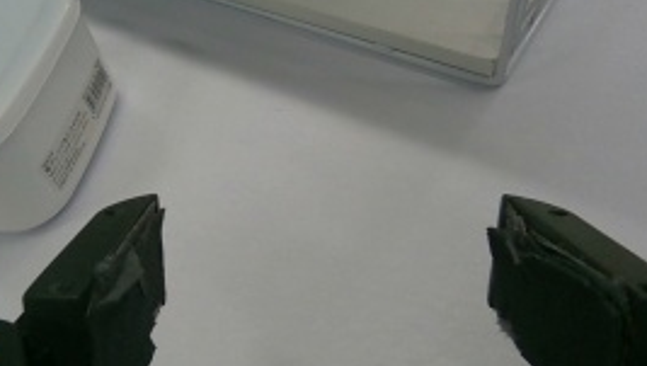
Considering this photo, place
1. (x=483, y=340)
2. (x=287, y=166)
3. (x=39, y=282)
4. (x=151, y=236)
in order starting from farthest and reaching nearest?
(x=287, y=166), (x=483, y=340), (x=151, y=236), (x=39, y=282)

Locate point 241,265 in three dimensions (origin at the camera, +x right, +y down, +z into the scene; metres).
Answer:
(-0.034, 0.033, 0.211)

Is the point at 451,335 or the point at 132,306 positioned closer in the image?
the point at 132,306

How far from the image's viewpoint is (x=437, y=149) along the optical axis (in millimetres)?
233

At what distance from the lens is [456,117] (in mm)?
242

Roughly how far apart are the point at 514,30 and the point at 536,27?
5.2cm

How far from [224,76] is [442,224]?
139mm

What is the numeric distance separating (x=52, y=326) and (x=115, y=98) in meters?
0.235

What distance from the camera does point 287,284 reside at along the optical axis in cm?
20.4

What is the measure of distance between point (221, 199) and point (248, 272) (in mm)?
39

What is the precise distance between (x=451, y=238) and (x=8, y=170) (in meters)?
0.177

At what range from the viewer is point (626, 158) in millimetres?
220

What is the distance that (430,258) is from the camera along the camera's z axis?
0.670 ft

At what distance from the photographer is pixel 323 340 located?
0.190 meters

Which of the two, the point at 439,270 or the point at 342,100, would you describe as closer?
the point at 439,270

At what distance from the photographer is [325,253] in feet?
0.690

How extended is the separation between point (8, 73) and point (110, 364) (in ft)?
0.573

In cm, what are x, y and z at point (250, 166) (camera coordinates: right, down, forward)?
(-3.4, -0.8, 24.0)

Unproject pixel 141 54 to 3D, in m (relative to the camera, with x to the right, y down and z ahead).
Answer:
(-0.104, -0.074, 0.297)

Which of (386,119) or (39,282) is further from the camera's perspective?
(386,119)

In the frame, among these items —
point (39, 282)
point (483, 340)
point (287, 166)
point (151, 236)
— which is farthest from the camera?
point (287, 166)

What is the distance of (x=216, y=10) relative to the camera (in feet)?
1.018

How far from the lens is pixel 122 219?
8.7 cm
